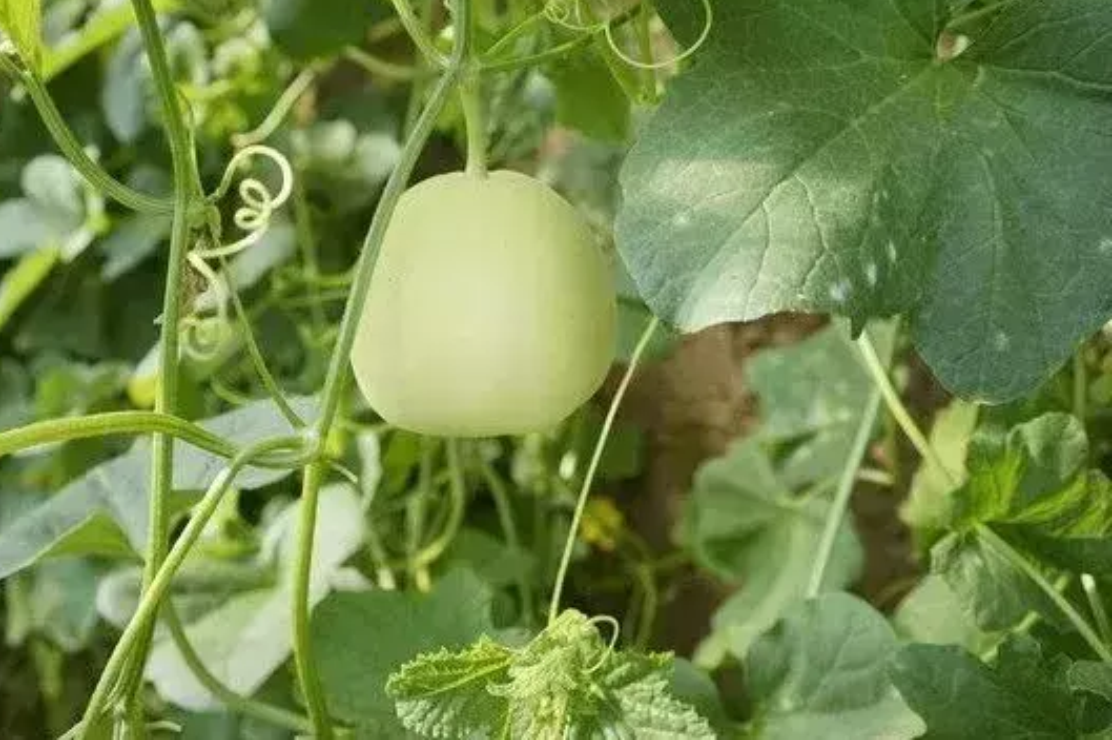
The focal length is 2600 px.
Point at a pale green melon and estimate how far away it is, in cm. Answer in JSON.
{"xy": [484, 310], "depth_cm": 101.7}
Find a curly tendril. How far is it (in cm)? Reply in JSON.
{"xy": [213, 257], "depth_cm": 123.1}
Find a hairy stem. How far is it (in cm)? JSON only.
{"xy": [76, 432], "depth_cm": 98.7}
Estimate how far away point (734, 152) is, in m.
1.018
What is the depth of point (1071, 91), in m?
1.037
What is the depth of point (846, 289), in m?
0.996
